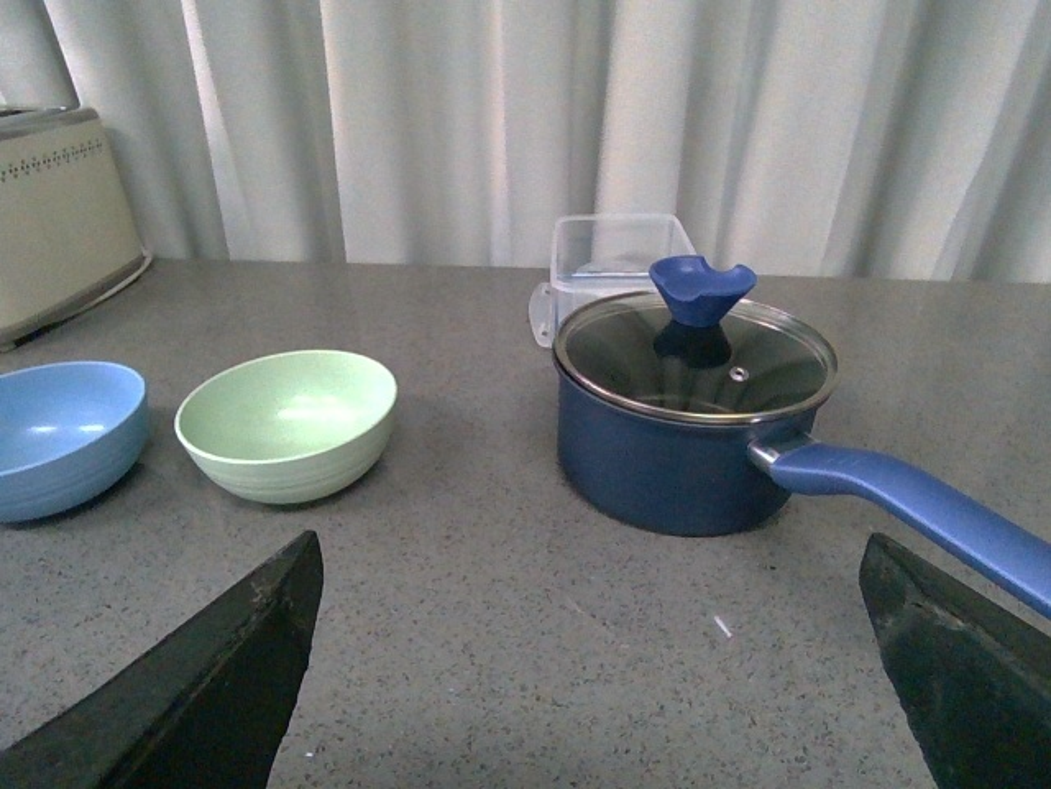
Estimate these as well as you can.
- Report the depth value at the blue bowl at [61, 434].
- It's 44.9 cm away.
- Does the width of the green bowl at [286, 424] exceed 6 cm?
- Yep
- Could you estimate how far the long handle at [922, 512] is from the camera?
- 25.8 cm from the camera.
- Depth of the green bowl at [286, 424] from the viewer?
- The camera is 46.0 cm from the green bowl at [286, 424].
